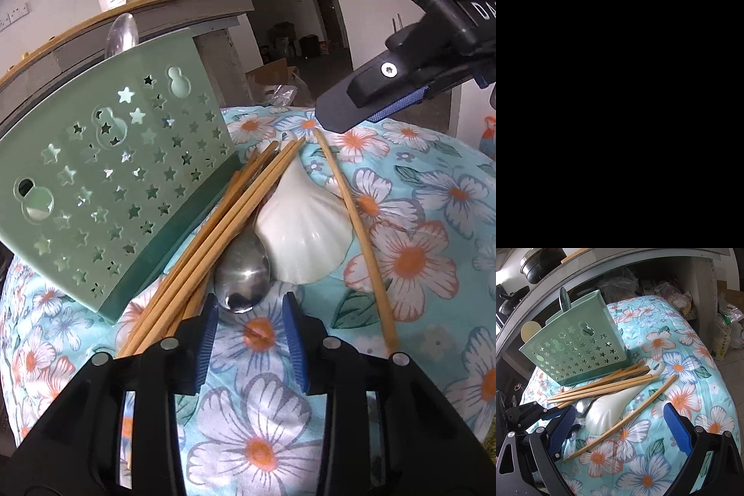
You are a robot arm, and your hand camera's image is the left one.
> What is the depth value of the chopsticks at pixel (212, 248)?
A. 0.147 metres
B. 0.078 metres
A. 0.147 metres
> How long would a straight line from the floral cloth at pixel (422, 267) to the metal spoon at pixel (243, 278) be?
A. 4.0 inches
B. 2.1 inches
A. 4.0 inches
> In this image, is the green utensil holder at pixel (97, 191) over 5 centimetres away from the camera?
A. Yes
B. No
A. Yes
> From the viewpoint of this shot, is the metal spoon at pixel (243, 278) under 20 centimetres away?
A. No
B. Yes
B. Yes
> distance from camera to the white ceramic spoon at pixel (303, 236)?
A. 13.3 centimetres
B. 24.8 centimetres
A. 13.3 centimetres
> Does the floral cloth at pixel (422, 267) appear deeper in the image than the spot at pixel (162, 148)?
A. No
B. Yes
A. No
